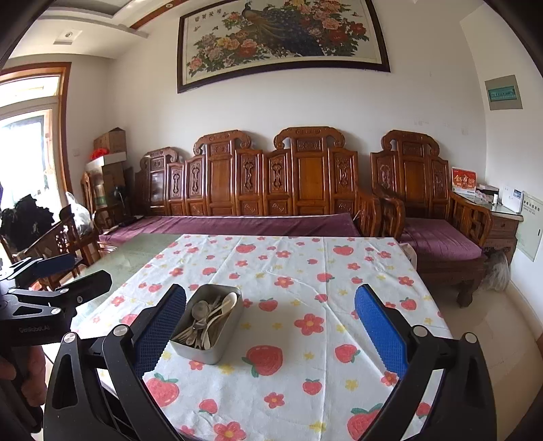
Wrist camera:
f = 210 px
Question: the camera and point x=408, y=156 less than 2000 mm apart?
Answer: Yes

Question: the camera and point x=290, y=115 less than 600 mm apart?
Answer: No

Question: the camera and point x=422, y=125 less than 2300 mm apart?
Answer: Yes

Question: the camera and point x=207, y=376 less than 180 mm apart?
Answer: No

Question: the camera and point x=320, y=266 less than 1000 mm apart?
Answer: Yes

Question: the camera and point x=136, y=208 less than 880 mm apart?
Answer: No

